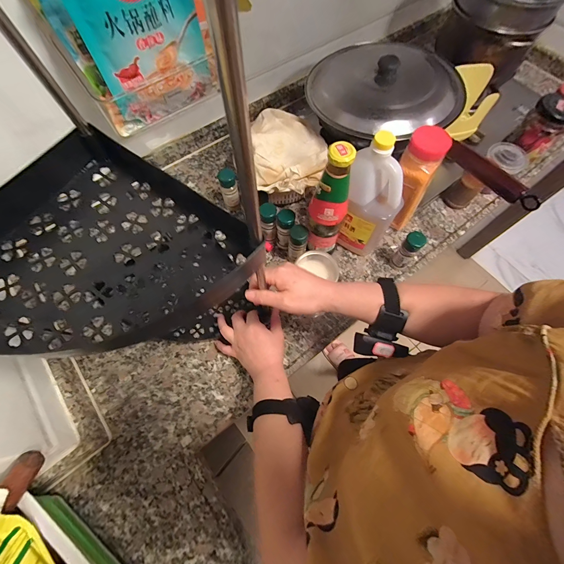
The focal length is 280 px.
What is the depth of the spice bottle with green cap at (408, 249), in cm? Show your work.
Edge pixels: (421, 232), (396, 267)
Physical size ≈ 8.8 cm
Size in the image = √((421 - 396)² + (267 - 232)²) = 43 px
Depth = focal length × physical size / size in the image = 280 × 8.8 / 43 = 57.3 cm
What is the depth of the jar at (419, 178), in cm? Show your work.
Edge pixels: (444, 129), (390, 226)
Physical size ≈ 22.3 cm
Size in the image = √((444 - 390)² + (226 - 129)²) = 111 px
Depth = focal length × physical size / size in the image = 280 × 22.3 / 111 = 56.3 cm
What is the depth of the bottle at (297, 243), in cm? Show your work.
Edge pixels: (298, 224), (294, 263)
Physical size ≈ 7.9 cm
Size in the image = √((298 - 294)² + (263 - 224)²) = 39 px
Depth = focal length × physical size / size in the image = 280 × 7.9 / 39 = 56.7 cm
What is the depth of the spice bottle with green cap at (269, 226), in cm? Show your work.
Edge pixels: (268, 202), (268, 242)
Physical size ≈ 8.4 cm
Size in the image = 242 - 202 = 40 px
Depth = focal length × physical size / size in the image = 280 × 8.4 / 40 = 58.8 cm
